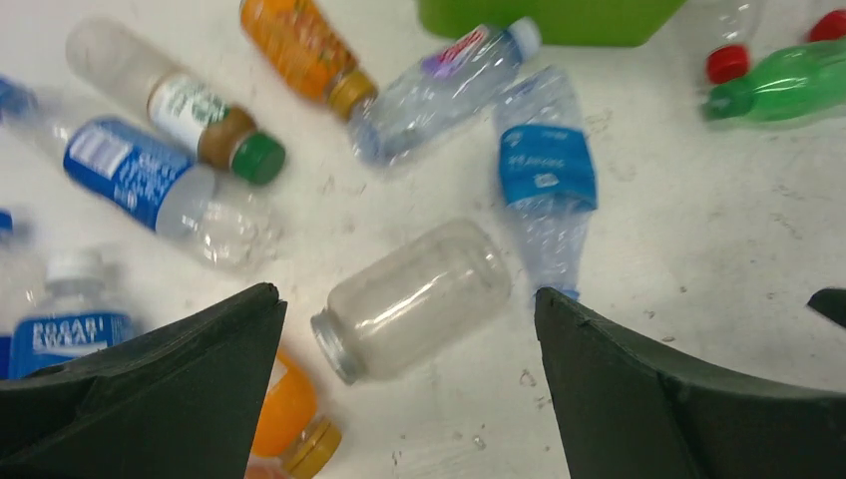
If I tell the robot to shift its gripper rightward in the camera frame, will that help it reach the red cap located at (726, 65)?
Answer:
yes
If you were moving the green bottle located at (794, 85) instead, would you move it right or left, as the camera sees it, to put it dead centre?
Answer:
left
